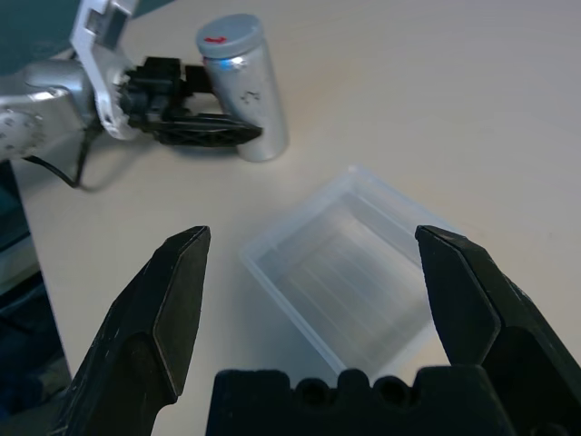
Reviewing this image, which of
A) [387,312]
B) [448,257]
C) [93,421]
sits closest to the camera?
[93,421]

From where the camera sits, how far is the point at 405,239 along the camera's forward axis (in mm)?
260

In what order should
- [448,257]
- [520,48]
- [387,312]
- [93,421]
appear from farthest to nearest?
1. [520,48]
2. [387,312]
3. [448,257]
4. [93,421]

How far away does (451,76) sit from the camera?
37.9 cm

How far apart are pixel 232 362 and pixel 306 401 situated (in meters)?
0.190

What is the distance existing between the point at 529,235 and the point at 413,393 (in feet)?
0.795

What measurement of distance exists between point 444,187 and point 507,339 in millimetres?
233

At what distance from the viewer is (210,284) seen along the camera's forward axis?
0.278 meters

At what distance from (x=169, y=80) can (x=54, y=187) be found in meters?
0.194

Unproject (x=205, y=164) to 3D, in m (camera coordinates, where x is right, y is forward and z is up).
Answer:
(-0.080, 0.368, 0.054)

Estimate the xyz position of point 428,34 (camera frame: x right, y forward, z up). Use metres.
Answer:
(0.178, 0.439, 0.224)

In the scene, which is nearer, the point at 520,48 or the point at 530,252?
the point at 530,252

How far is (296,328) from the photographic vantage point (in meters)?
0.243

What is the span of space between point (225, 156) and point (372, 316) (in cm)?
21.8

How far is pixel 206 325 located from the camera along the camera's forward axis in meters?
0.258

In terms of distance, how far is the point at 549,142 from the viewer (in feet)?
0.976

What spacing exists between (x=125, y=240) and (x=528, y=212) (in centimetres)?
32.9

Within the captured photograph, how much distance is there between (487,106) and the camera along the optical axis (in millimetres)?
340

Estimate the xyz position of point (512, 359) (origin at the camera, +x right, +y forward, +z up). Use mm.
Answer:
(50, 78, -31)

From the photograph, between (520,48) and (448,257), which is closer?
(448,257)

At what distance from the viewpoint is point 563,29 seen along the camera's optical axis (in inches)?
15.34

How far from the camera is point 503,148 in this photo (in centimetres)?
30.3

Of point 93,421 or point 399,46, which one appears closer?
point 93,421
